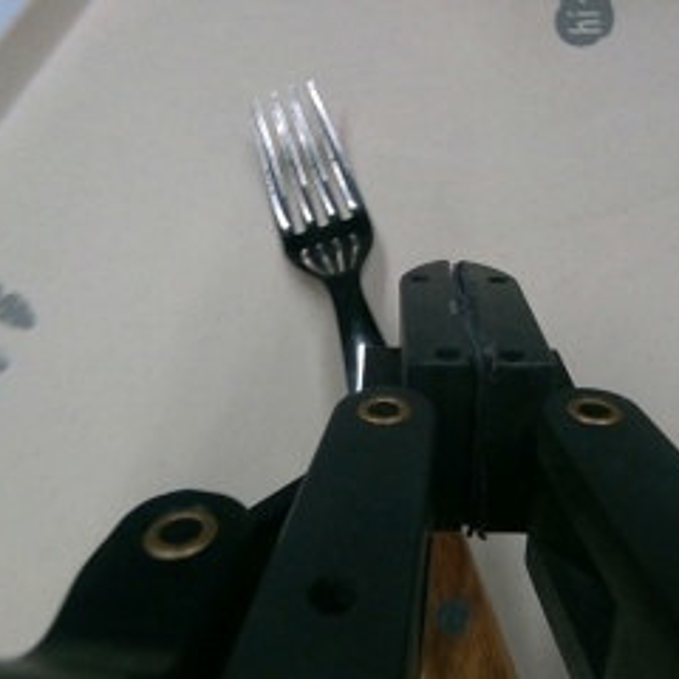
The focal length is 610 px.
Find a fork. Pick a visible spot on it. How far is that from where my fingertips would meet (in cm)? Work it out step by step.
Where the fingertips would meet: pixel (468, 374), depth ≈ 11.2 cm
Fork: pixel (318, 199), depth ≈ 16.7 cm
Forward = object depth − fingertip depth = 16.7 − 11.2 = 5.5 cm
Right of the fingertips ≈ -3.6 cm
Down from the fingertips ≈ -4.4 cm
Distance = √(forward² + right² + down²) = √(5.5² + (-3.6)² + (-4.4)²) = 7.9 cm
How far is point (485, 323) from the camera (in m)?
0.093
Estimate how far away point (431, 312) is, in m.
0.095
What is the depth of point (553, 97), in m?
0.179
